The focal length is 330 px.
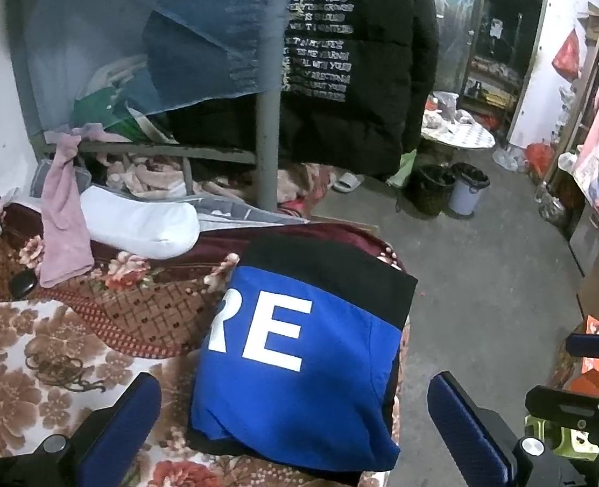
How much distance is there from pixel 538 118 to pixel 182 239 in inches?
154.77

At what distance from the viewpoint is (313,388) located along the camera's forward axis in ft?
1.29

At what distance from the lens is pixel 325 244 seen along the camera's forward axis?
1.748ft

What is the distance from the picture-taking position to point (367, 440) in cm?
35.9

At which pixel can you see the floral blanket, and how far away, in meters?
[19,393], 0.451 meters

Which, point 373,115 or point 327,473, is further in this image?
point 373,115

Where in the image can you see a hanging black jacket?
[353, 49]

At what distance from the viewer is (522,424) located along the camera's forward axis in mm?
1016

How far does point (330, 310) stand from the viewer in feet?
1.52

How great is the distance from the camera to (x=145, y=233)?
724 millimetres

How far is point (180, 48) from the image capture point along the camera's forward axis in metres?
0.62

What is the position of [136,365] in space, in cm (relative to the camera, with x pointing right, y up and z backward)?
(-31.8, -22.9, -55.3)

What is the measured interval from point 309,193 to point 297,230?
328 mm

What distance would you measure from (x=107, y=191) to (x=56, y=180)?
17.1cm

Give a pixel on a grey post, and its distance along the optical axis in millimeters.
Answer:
[269,146], 716 millimeters

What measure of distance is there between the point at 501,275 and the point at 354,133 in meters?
1.53

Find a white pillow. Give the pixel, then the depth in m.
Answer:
(138, 224), 0.750 m

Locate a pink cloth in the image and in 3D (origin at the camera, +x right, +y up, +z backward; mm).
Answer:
(65,221), at (-642, 82, -748)

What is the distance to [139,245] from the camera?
0.72 meters

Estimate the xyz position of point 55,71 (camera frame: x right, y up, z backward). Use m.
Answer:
(-0.841, 0.643, -0.812)

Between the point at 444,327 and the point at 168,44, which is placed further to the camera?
the point at 444,327
